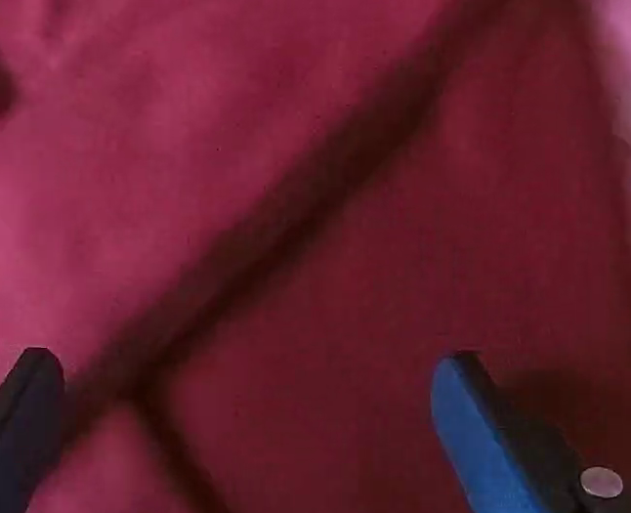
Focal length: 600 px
**i need the depth for point <86, 71>
Use inches.**
Approximately 7.4 inches.

**I need the actual distance from point <86, 71> to point <506, 360>, not the on-screen one. Use inches.**
Roughly 6.3 inches in a straight line.

**Next: point <506, 360> or point <76, 253>, which is closer to the camera?**
point <506, 360>

